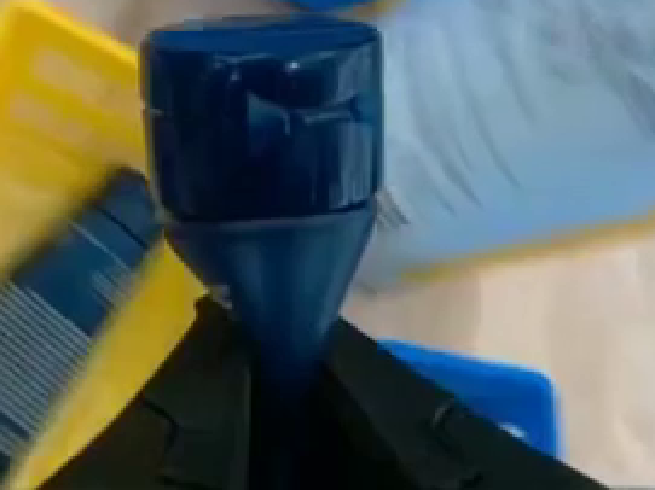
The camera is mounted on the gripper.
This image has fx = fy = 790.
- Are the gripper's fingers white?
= No, the fingers are black.
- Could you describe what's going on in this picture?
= A black gripper holds a dark blue tube with a glossy cap up close to the camera. Behind it are a yellow plastic container, a striped dark blue item, a light blue packet with a yellowish edge and some bright blue plastic. They rest on a pale, beige-looking surface.
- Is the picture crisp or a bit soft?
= It is rather soft, with noticeable blur across much of the background.
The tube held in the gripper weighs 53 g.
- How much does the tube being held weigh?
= The held tube weighs 53 g.
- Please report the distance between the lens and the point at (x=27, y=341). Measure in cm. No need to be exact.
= 22
